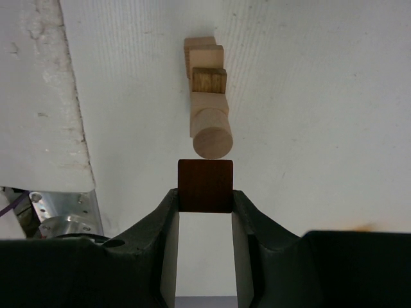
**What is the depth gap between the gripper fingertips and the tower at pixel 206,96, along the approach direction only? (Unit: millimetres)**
94 millimeters

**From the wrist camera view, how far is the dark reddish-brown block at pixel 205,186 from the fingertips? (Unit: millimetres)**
15 millimeters

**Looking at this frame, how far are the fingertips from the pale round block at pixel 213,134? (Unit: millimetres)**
46 millimeters

